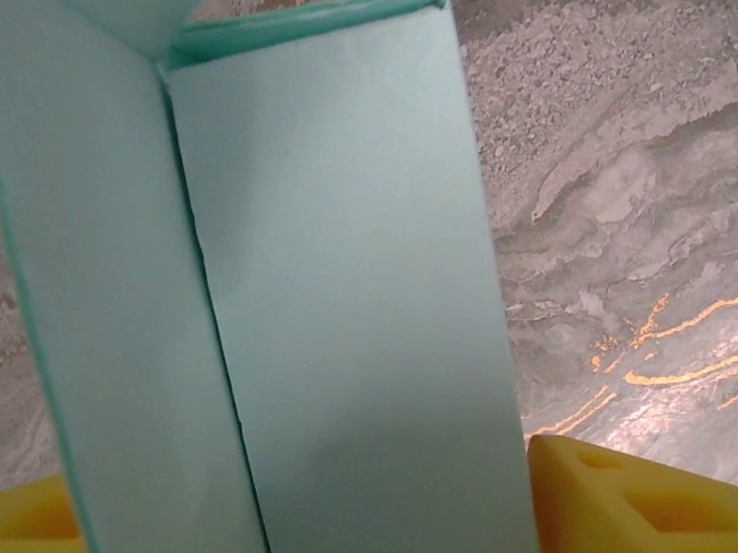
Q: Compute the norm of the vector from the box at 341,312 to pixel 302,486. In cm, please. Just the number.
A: 2.5
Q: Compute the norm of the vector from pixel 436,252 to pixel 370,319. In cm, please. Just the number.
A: 1.2
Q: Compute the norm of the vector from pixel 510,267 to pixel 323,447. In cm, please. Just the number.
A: 11.4
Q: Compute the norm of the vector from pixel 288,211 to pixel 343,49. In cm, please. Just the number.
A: 2.2
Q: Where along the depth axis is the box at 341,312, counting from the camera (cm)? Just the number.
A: 6.9
